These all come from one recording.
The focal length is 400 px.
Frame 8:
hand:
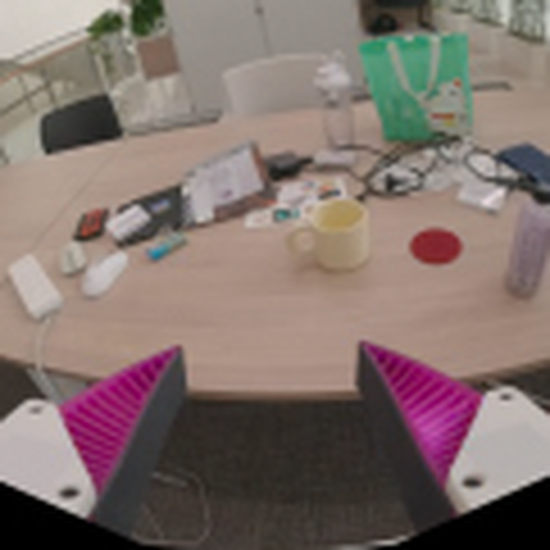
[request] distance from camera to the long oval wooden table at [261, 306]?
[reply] 0.628 metres.
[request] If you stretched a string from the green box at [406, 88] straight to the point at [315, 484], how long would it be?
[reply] 1.341 metres.
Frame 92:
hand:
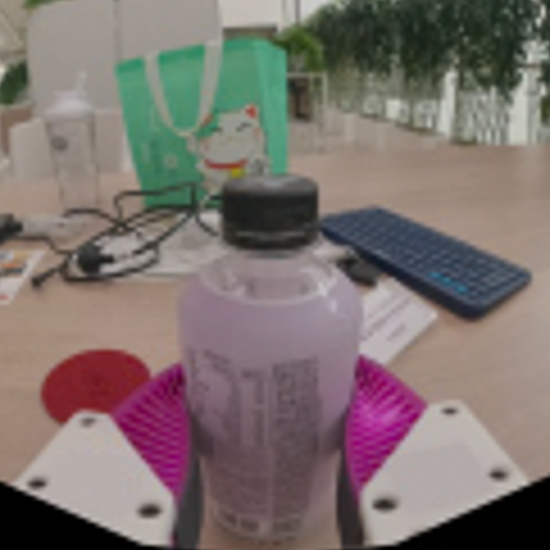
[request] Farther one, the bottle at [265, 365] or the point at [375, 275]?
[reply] The point at [375, 275].
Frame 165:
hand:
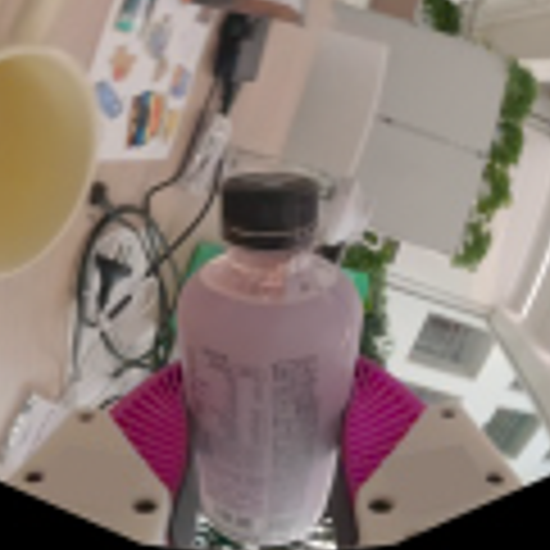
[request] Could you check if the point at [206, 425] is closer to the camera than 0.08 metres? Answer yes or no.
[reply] No.
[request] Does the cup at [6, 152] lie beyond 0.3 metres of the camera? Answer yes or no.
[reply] No.
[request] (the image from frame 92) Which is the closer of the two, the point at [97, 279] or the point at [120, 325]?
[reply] The point at [120, 325].
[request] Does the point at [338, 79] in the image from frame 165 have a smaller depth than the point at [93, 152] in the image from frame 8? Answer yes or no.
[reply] Yes.
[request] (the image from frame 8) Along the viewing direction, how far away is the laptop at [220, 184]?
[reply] 0.920 metres.
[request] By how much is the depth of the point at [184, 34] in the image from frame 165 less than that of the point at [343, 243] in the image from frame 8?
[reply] 0.304 metres.
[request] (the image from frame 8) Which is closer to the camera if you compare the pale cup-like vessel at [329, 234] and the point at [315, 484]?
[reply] The pale cup-like vessel at [329, 234].
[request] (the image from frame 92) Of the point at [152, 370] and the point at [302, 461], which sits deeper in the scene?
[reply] The point at [152, 370].
